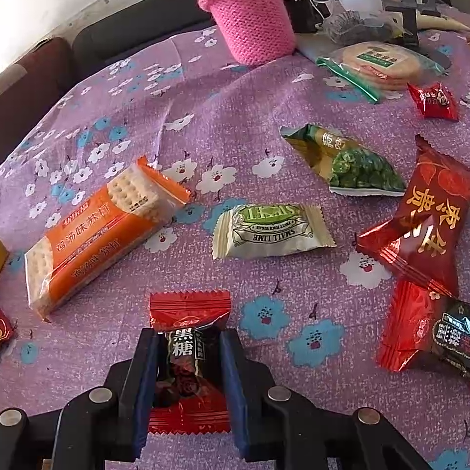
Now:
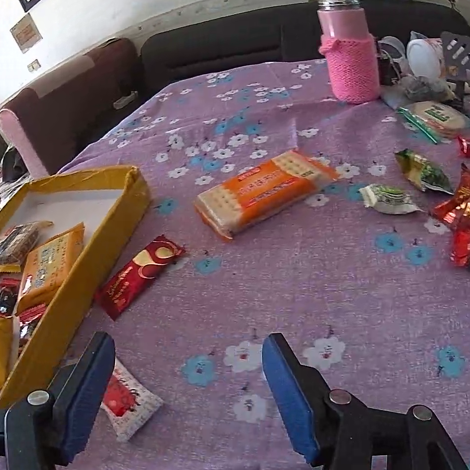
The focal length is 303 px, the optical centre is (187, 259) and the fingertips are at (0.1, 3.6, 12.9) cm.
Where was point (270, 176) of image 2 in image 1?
[95, 214]
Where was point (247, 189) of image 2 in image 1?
[65, 242]
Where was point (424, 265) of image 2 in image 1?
[321, 366]
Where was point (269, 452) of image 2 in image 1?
out of view
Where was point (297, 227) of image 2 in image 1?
[124, 293]
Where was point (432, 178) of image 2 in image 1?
[356, 175]
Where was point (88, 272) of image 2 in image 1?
out of view
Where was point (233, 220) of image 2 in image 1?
[43, 293]
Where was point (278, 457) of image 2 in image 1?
out of view
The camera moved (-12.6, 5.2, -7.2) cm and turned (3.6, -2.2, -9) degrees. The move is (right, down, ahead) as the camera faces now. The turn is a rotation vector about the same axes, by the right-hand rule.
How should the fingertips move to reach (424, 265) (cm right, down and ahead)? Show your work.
Match in image 1: (321, 366)
Lens distortion: large, but it mostly cancels out here
With the camera's turn undone = (321, 366) rotated by (-3.6, 2.2, 9) degrees = (318, 412)
Shift in y = 412 - 265 = 147 px
Pixels from centre = 412 - 259 = 153 px
Depth = (focal length · move down - pixels from centre · move ahead) / shift = (303 · 5.2 - 153 · (-7.2)) / 147 = (1575.6 - (-1101.6)) / 147 = 2677.2 / 147 = 18.2 cm
Right of the camera ≈ 18.5 cm
Down from the camera ≈ 0.4 cm
Offset = (right, down, depth) - fingertips = (18.5, 0.4, 18.2) - (0.1, 3.6, 12.9) = (18.4, -3.2, 5.3) cm
Between the fingers? no
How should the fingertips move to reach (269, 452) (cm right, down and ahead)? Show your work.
Match in image 1: out of view, so can't triangulate
Depth by eye ≈ 13.9 cm
Right of the camera ≈ 4.6 cm
Down from the camera ≈ 10.7 cm
Offset = (right, down, depth) - fingertips = (4.6, 10.7, 13.9) - (0.1, 3.6, 12.9) = (4.5, 7.1, 1.0) cm
Between the fingers? no
